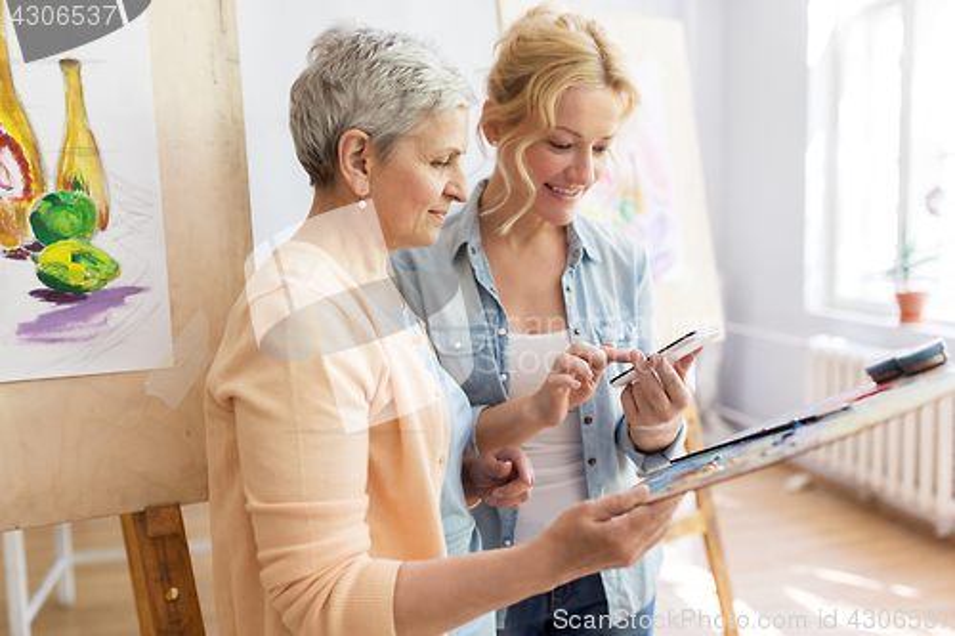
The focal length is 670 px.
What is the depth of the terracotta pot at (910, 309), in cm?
260.7
